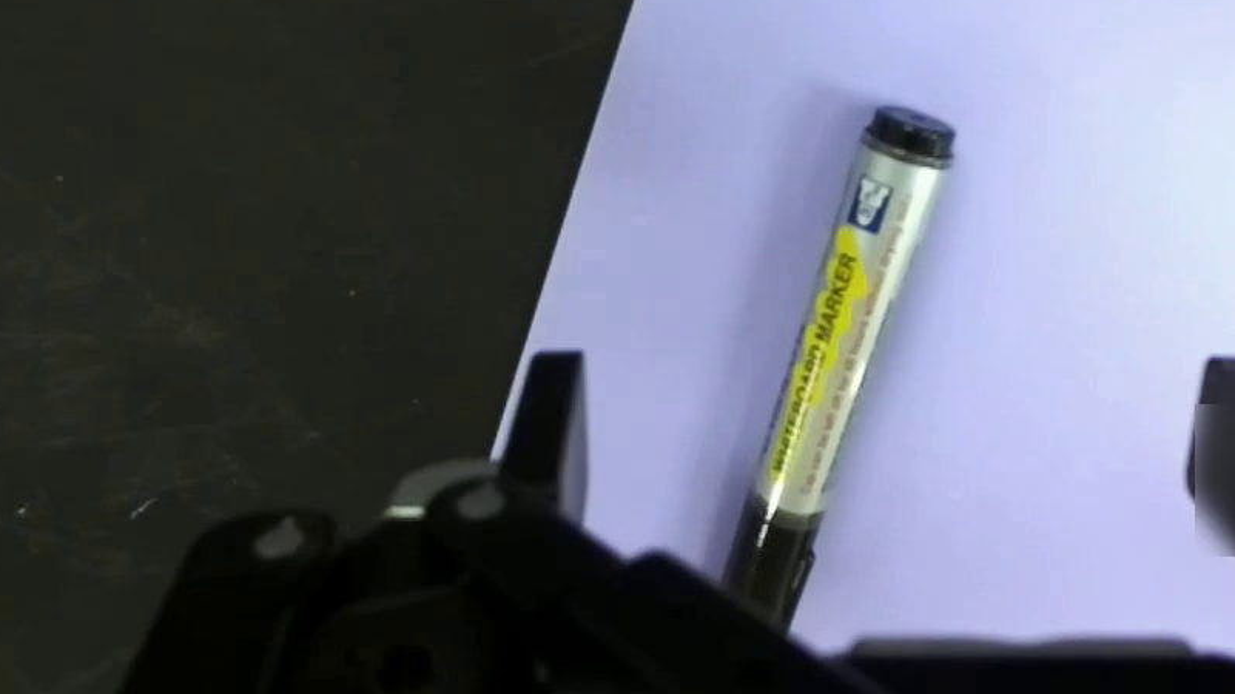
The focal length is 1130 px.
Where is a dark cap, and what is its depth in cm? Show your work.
Pixel: (908, 133)
Edges: (872, 122), (952, 146)
Size in the image = sqrt((952 - 872)^2 + (146 - 122)^2) = 84 px
Actual size ≈ 1.6 cm
Distance from the camera = focal length * actual size / size in the image = 1130 * 1.6 / 84 = 21.5 cm
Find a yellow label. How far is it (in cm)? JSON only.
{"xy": [841, 295], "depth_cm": 22.7}
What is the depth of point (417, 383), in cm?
25.7
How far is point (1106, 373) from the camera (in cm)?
25.3
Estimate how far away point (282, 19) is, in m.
0.23
